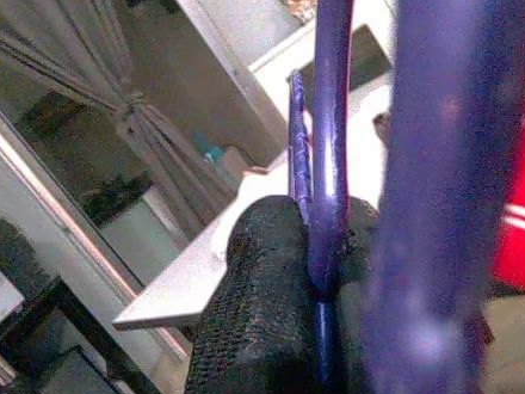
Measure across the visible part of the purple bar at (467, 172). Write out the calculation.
Actual size ≈ 1.3 cm
Endpoints: (386, 165), (512, 177)
Size in pixels = sqrt((512 - 386)^2 + (177 - 165)^2) = 127 px
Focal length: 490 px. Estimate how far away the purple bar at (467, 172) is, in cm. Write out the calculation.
Distance from the camera = focal length * actual size / size in pixels = 490 * 1.3 / 127 = 5.0 cm
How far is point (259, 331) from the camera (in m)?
0.061
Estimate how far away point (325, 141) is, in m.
0.072
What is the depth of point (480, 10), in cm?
4.6
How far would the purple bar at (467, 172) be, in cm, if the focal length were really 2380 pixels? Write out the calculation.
Distance from the camera = focal length * actual size / size in pixels = 2380 * 1.3 / 127 = 24.4 cm
